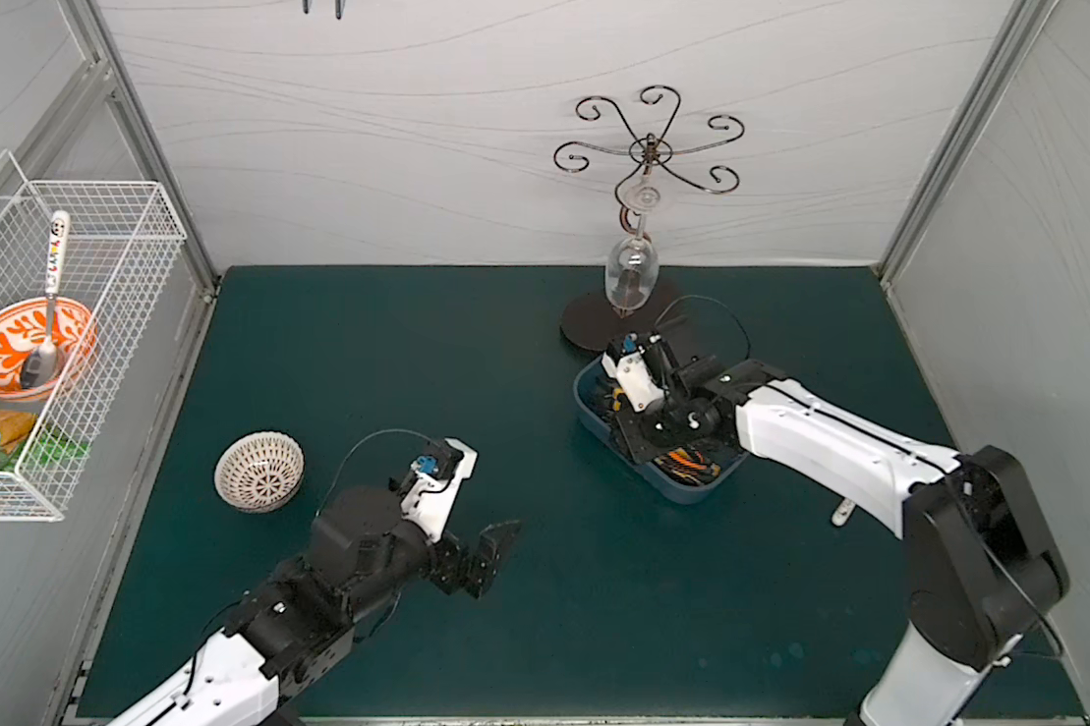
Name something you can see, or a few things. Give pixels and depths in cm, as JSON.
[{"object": "white perforated bowl", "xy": [256, 472], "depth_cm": 97.4}, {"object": "black metal glass stand", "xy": [592, 326], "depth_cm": 115.2}, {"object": "clear wine glass", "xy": [632, 268], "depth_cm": 96.4}, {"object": "white handled utensil", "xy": [50, 352], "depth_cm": 68.3}, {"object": "green plastic package", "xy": [5, 437], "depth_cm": 57.1}]
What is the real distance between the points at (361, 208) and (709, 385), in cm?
69.8
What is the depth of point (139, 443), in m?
1.07
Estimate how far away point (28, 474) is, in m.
0.57
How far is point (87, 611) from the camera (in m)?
0.92
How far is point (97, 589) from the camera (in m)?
0.94
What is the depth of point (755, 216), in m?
1.21
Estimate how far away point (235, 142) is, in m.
1.07
